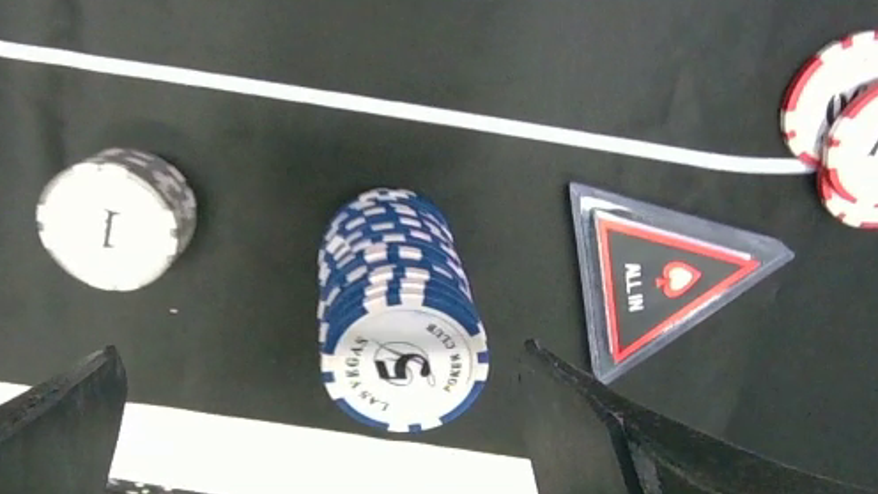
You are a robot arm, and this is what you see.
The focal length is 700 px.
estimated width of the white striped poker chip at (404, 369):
3.9 cm
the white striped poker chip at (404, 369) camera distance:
16.7 cm
